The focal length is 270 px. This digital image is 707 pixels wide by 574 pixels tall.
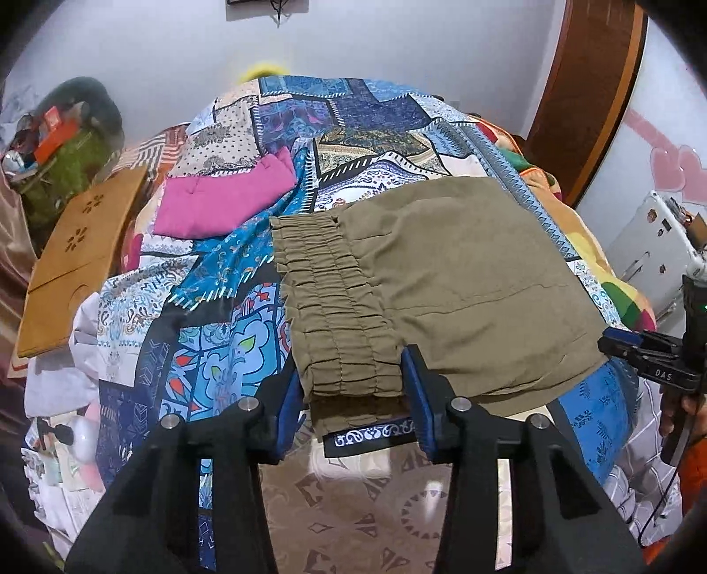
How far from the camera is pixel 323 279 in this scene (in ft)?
0.522

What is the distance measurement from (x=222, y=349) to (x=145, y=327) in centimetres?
9.8

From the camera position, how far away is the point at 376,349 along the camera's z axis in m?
0.124

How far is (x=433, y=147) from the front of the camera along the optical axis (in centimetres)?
46.0

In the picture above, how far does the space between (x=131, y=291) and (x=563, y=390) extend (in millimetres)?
446

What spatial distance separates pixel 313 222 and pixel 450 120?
0.539 metres

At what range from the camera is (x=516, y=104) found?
5.289 feet

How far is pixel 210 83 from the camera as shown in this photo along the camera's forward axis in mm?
974

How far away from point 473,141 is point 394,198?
1.272 ft

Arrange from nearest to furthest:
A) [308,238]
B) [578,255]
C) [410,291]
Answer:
1. [410,291]
2. [308,238]
3. [578,255]

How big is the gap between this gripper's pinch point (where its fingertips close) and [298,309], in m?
0.038

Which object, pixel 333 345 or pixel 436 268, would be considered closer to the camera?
pixel 333 345

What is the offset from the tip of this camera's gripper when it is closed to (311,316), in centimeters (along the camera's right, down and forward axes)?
(-2.2, -1.8, 0.7)

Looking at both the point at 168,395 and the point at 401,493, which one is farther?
the point at 168,395

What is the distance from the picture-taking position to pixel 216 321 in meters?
0.271

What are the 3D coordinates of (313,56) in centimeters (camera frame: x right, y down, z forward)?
(-22.6, -122.5, 106.0)

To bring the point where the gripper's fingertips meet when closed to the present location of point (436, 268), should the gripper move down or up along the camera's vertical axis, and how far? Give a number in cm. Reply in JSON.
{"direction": "up", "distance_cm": 4.6}

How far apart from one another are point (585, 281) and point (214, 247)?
552 millimetres

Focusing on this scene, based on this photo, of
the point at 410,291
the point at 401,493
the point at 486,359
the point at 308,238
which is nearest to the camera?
the point at 401,493

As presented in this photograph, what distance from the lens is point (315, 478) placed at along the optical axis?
0.123 metres

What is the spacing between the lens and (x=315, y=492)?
0.384 feet

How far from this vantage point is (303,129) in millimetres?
527

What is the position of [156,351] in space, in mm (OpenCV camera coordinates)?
(-208, 71, 222)

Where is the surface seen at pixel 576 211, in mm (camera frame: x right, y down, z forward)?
(1278, -417, 1130)

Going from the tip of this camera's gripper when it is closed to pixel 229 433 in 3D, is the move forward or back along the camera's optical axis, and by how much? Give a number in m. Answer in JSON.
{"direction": "back", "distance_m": 0.068}

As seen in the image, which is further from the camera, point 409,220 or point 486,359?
point 409,220

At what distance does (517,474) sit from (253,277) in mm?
263
